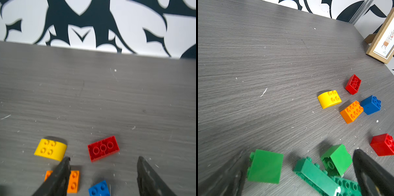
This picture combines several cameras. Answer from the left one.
The segment joining the blue brick near (99, 188) and the upturned red brick near (103, 148) has a length of 6.3 cm.
Physically, the upturned red brick near (103, 148) is about 6.2 cm in length.
Between the upturned red brick near (103, 148) and the blue brick near (99, 188), the lens is nearest to the blue brick.
